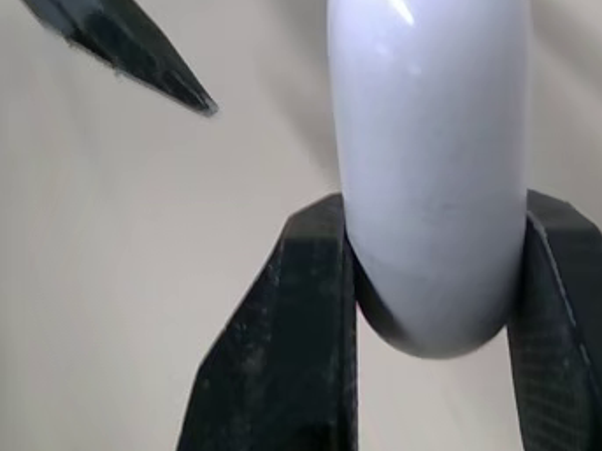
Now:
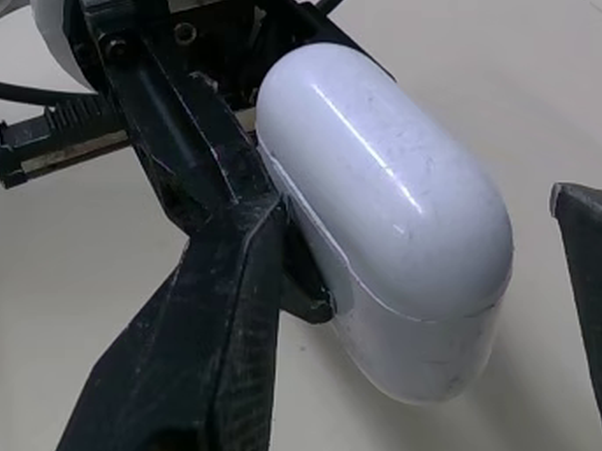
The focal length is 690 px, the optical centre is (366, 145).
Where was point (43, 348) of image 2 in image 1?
[134, 183]
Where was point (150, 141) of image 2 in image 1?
moved
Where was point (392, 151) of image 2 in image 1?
moved
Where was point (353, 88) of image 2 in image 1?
moved
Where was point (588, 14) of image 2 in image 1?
out of view
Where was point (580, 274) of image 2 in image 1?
on the gripper
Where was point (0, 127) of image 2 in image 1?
moved
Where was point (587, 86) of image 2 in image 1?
out of view
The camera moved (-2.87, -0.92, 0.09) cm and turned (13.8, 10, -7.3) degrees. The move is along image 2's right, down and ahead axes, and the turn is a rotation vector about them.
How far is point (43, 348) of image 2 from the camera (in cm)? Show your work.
Same point in image 1: (134, 183)
Lens distortion: small
Without the rotation = (134, 183) rotated by (-13.8, -10, 7.3) degrees = (-38, 323)
Parallax in x = -38 - 43 = -81 px
Pixels from centre = -38 - 366 = -404 px
Depth = (focal length × move right - pixels from centre × move ahead) / parallax = (690 × (-2.87) - (-404) × 0.09) / (-81) = (-1980.3 - (-36.36)) / (-81) = -1943.94 / (-81) = 24.0 cm
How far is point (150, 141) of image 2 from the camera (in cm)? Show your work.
Same point in image 1: it moved, so can't triangulate
Depth ≈ 12.1 cm
